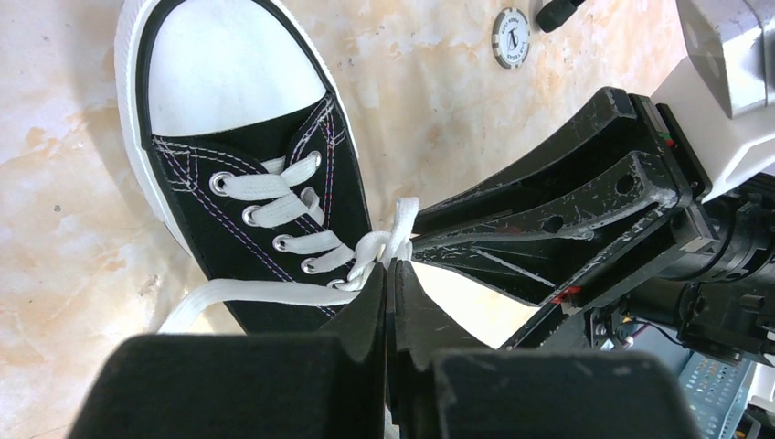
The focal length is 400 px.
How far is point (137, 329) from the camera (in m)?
0.17
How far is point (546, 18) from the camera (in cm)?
28.5
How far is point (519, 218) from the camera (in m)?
0.18
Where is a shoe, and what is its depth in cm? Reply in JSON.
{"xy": [243, 153], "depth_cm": 14.2}
